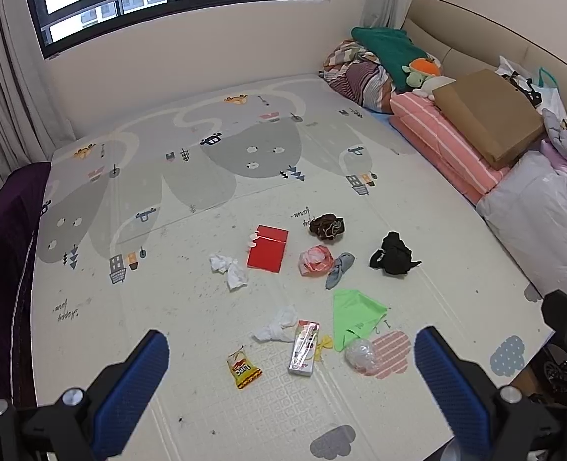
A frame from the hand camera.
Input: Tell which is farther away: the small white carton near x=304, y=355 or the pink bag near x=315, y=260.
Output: That's the pink bag.
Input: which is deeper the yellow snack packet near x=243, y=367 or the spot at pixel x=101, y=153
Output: The more distant is the spot at pixel x=101, y=153.
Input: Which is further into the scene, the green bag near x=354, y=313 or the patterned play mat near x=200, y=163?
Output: Probably the patterned play mat.
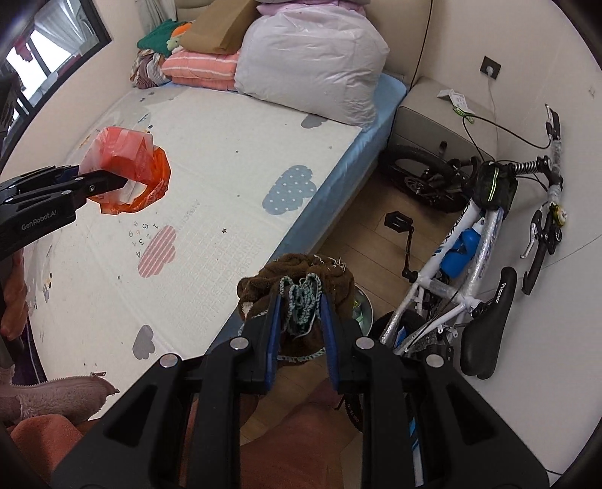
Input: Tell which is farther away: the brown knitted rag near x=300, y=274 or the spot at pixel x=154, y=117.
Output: That's the spot at pixel x=154, y=117.
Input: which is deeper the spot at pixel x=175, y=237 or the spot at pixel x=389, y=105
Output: The more distant is the spot at pixel x=389, y=105.
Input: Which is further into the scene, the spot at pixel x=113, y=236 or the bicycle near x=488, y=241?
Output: Probably the spot at pixel x=113, y=236.
